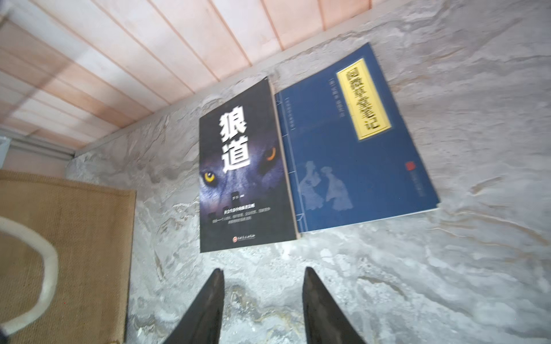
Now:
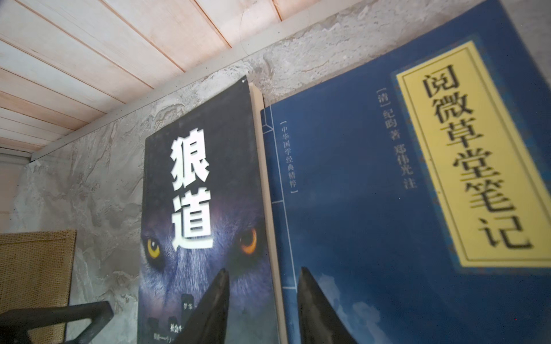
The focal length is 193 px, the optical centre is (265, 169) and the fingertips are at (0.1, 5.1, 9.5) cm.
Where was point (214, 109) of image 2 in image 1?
[248, 95]
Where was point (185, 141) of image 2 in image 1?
[230, 114]
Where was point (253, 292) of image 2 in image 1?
[274, 176]
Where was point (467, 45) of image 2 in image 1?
[361, 59]
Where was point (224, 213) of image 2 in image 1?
[256, 145]
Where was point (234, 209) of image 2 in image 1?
[262, 141]
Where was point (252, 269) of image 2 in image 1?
[273, 166]
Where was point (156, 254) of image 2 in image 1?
[211, 179]
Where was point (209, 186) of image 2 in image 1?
[247, 134]
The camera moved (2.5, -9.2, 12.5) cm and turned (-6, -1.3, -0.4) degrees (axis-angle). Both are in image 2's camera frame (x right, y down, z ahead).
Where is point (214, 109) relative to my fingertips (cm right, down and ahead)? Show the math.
Same point in image 1: (248, 95)
Lens distortion: small
Corrected for the turn = (248, 95) rotated by (6, 1.3, 0.4) degrees = (252, 71)
Parallax in x = 252 - 214 = 38 px
Pixels from centre = 252 - 265 = -13 px
Depth = (focal length · move right - pixels from centre · move ahead) / parallax = (193 · 2.5 - (-13) · 12.5) / 38 = (482.5 - (-162.5)) / 38 = 645 / 38 = 17.0 cm
Right of the camera ≈ -4.4 cm
Down from the camera ≈ -4.9 cm
From the fingertips = (right, down, depth) - fingertips = (-4.4, -4.9, 17.0) - (0.1, 5.1, 9.5) = (-4.5, -10.0, 7.5) cm
Between the fingers? no
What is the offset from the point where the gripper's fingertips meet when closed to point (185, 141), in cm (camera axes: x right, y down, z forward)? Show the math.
Same point in image 1: (230, 114)
Lens distortion: small, but non-square pixels can throw off triangulation
Depth by eye ≈ 18.2 cm
Right of the camera = (x - centre x) · depth / focal length = (185 - 265) · 18.2 / 193 = -7.5 cm
Down from the camera = (y - centre y) · depth / focal length = (141 - 169) · 18.2 / 193 = -2.6 cm
From the fingertips = (right, down, depth) - fingertips = (-7.5, -2.6, 18.2) - (0.1, 5.1, 9.5) = (-7.6, -7.7, 8.7) cm
Between the fingers? no
